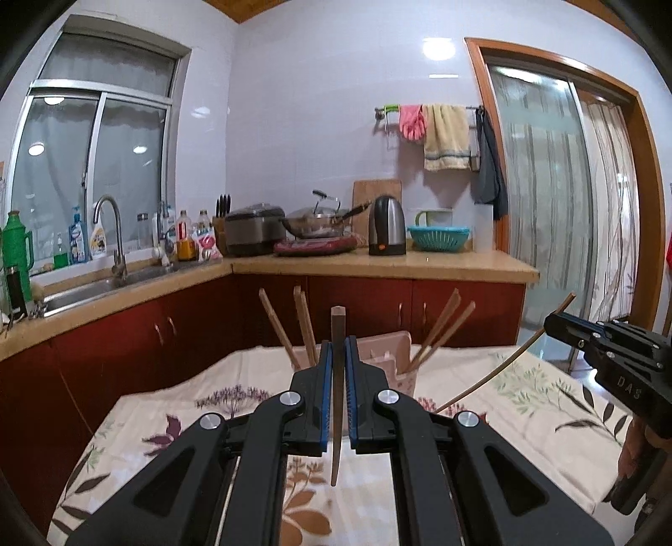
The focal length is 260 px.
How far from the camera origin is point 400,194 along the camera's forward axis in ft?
4.071

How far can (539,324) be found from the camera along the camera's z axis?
53.40 inches

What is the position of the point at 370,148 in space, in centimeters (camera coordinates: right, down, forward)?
(17.9, -72.8, 125.8)

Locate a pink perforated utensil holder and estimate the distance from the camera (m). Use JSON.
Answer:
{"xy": [402, 364], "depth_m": 0.397}

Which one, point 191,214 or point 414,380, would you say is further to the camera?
point 191,214

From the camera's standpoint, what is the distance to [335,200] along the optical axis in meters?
1.040

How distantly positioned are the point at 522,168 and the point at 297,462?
1792 mm

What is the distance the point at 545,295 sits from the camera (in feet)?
4.272

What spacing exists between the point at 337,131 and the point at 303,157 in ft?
0.851

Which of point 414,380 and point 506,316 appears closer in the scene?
point 414,380

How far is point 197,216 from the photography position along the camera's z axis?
1251 mm

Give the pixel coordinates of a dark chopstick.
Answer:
(335, 445)

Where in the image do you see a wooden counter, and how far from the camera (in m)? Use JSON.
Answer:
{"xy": [378, 267], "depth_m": 0.800}

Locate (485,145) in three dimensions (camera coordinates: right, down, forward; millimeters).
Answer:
(711, -660, 963)

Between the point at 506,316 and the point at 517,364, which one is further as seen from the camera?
the point at 506,316

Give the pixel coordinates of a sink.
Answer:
[84,290]

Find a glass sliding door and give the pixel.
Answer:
[567, 210]

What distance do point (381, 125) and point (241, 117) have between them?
1.025 meters

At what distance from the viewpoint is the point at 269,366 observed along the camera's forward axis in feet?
2.010

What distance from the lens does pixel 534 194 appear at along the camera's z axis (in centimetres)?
120.0

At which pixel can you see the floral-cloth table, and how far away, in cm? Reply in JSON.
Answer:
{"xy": [525, 403], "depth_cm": 36.1}

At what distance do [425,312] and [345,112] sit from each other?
118.4cm

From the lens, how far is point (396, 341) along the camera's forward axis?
0.406 meters
